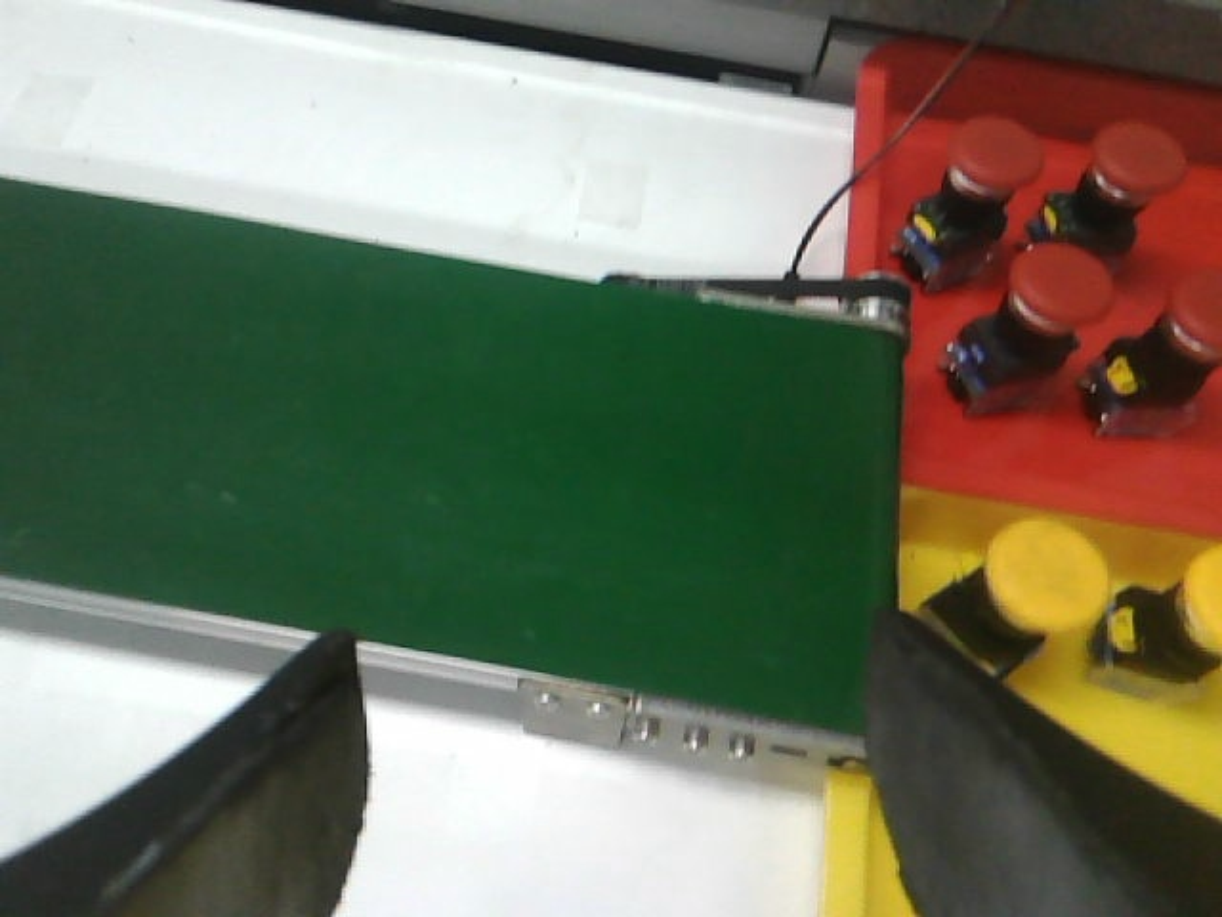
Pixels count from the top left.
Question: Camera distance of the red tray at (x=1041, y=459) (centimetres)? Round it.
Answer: 39 cm

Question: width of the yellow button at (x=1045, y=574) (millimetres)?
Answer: 36 mm

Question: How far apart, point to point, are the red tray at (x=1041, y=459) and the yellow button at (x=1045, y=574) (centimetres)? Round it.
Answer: 12 cm

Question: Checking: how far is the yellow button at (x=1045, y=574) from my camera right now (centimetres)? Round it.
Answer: 29 cm

